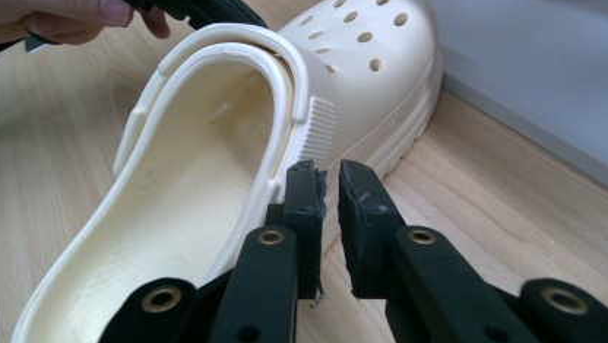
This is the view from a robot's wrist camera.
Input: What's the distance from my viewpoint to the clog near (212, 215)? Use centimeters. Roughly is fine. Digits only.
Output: 18
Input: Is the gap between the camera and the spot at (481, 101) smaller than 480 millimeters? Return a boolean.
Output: True
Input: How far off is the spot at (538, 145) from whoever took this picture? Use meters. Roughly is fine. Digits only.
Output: 0.18
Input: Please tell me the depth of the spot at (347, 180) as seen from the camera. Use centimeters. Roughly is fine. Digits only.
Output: 9
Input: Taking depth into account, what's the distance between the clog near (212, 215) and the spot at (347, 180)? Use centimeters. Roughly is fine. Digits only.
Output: 11
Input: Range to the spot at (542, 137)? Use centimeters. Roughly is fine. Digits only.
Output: 18
